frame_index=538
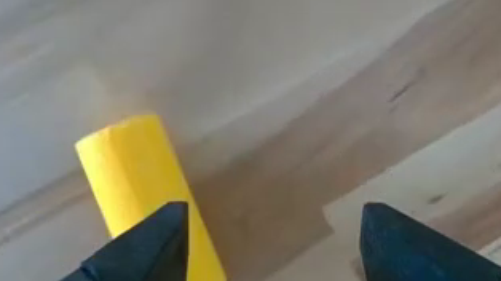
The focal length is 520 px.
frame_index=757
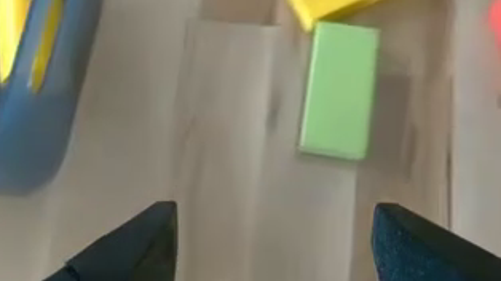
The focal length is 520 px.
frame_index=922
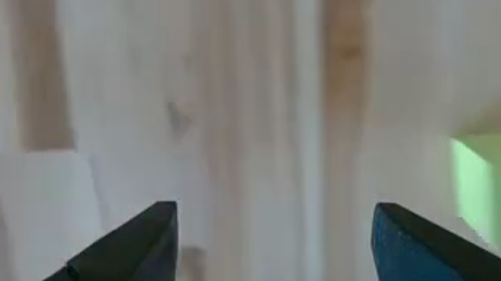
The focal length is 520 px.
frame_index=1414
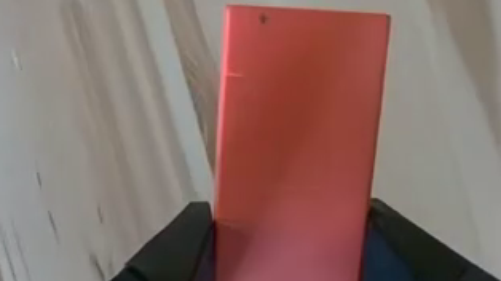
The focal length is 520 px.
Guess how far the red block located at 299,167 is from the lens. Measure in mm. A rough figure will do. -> Maybe 93 mm.
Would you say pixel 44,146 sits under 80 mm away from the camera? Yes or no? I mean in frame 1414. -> No.
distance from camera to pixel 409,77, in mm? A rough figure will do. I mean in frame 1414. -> Estimated at 191 mm.
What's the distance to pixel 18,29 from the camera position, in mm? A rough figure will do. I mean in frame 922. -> 173 mm from the camera.
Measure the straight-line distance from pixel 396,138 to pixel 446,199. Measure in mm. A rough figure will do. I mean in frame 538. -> Looks like 29 mm.
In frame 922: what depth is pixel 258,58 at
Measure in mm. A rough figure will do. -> Maybe 174 mm.
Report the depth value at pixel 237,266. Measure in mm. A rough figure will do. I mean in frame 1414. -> 96 mm, roughly.
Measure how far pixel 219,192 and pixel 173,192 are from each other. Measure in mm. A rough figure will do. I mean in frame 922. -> About 17 mm apart.
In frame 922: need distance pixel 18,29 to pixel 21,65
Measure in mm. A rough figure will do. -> Around 12 mm.
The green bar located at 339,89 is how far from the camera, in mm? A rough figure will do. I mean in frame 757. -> Its depth is about 234 mm.
